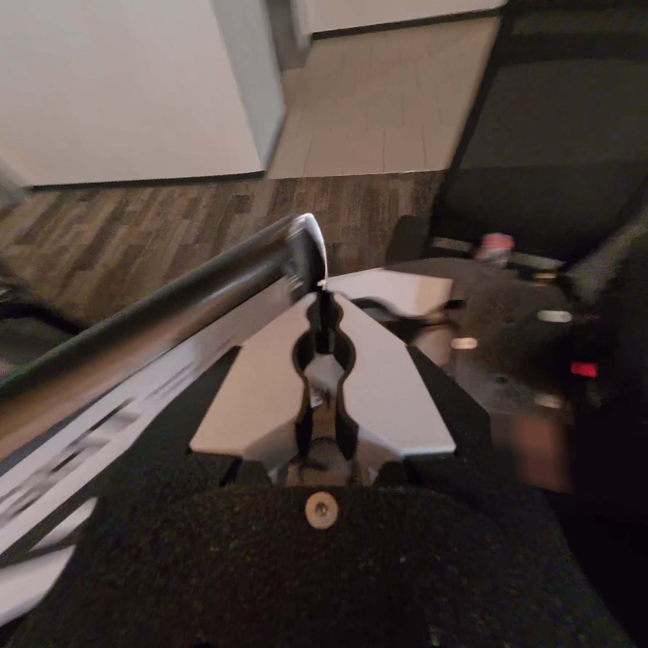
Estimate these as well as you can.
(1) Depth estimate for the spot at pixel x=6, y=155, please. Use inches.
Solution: 88.1
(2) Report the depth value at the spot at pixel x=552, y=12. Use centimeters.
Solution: 53.9
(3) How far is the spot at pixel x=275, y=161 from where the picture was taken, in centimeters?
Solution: 231.9
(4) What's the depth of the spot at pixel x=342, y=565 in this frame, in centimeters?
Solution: 4.3
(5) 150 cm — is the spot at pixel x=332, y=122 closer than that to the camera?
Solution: No
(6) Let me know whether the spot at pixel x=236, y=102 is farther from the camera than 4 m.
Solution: No
